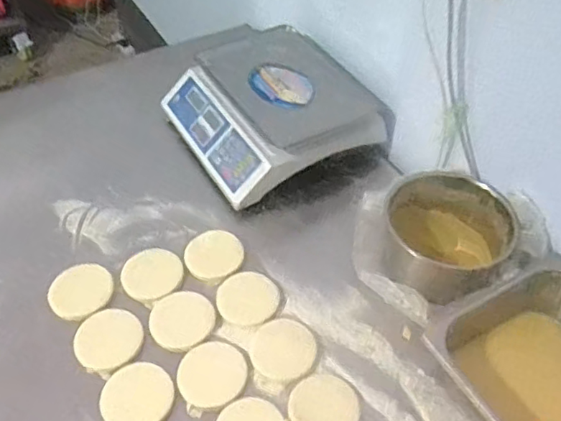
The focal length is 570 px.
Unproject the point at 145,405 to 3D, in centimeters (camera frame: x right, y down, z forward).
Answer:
(-18.4, 26.5, 77.3)

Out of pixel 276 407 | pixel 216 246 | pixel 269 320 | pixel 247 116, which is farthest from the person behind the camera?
pixel 247 116

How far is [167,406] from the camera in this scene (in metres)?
0.78

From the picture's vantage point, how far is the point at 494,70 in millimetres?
883

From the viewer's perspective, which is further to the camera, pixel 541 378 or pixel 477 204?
pixel 477 204

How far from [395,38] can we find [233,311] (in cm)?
54.2

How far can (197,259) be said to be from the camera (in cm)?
94.1

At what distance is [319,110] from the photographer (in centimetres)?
104.4

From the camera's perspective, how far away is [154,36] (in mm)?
2757

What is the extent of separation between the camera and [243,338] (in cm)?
84.8

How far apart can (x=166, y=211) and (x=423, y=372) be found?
1.679ft

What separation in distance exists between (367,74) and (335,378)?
1.954ft

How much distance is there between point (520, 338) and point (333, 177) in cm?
42.8

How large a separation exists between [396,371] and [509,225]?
291 mm

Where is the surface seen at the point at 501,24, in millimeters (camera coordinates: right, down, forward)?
(328, -277, 847)

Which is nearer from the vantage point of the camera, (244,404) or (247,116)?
(244,404)

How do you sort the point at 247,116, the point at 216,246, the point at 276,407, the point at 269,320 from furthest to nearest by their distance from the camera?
the point at 247,116 > the point at 216,246 > the point at 269,320 > the point at 276,407

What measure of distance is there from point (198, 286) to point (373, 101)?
470 mm

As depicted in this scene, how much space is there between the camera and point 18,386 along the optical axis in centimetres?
78.2

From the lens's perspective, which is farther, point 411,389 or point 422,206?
point 422,206

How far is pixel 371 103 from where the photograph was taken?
41.67 inches

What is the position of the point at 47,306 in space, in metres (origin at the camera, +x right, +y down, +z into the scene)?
(-0.357, 0.147, 0.871)

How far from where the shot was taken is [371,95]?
3.517 ft
